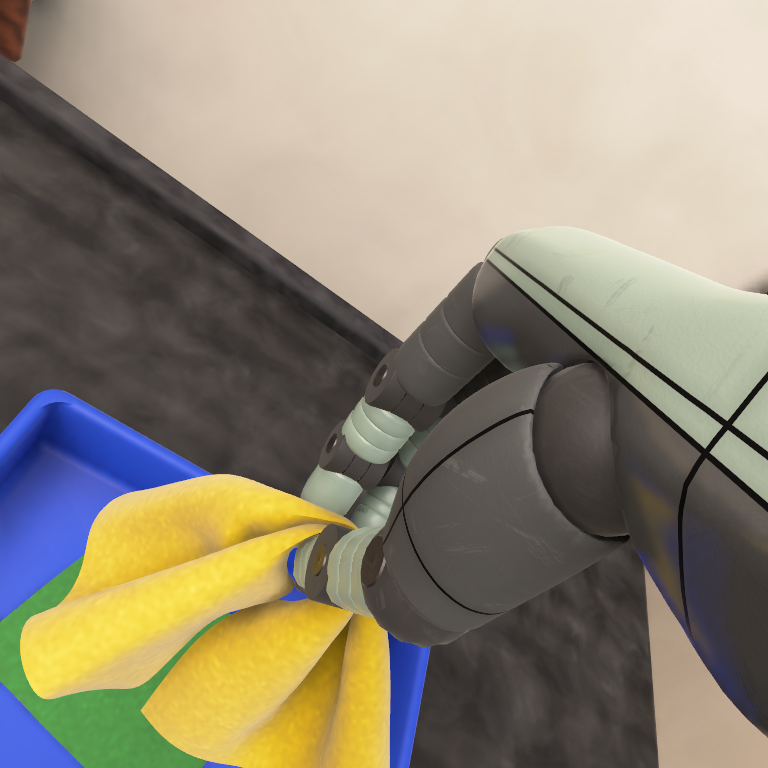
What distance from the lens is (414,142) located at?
1.191 metres

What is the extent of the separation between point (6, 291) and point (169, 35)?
972 mm

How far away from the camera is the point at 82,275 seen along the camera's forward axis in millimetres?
460

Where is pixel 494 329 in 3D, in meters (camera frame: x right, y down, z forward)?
(0.024, -0.012, 0.131)

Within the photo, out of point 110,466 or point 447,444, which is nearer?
point 447,444

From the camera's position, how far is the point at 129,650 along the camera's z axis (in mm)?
177

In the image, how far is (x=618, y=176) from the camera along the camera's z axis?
114.4 cm

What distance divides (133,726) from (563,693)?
37.5 cm

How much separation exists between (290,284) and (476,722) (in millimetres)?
409

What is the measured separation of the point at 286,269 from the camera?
1.855 feet

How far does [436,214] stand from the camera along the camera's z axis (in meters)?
1.292

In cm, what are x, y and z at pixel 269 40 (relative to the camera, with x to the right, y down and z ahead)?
(-21.6, -64.9, 111.9)

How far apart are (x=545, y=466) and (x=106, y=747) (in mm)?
343

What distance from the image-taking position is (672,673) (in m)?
1.683

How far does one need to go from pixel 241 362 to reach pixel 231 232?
12.9cm

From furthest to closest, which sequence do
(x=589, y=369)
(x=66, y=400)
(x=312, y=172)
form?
1. (x=312, y=172)
2. (x=66, y=400)
3. (x=589, y=369)

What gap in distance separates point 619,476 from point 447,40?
1.152 meters

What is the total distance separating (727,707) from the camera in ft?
4.966

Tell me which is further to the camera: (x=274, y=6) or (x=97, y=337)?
(x=274, y=6)

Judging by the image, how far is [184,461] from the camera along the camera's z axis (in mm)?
370

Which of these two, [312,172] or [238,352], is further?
[312,172]

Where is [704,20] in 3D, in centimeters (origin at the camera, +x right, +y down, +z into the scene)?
(51.0, -57.9, 94.3)

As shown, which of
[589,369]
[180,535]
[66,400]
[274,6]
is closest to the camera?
[589,369]
